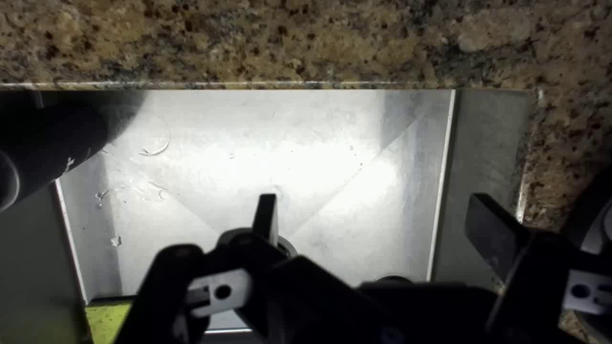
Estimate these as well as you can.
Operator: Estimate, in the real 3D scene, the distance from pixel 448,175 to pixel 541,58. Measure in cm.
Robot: 21.3
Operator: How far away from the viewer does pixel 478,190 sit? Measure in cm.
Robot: 40.8
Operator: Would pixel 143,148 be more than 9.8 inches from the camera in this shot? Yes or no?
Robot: yes
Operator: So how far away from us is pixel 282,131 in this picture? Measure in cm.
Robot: 45.8
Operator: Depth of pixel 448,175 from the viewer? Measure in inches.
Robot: 19.1
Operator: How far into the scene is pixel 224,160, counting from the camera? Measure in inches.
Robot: 18.4
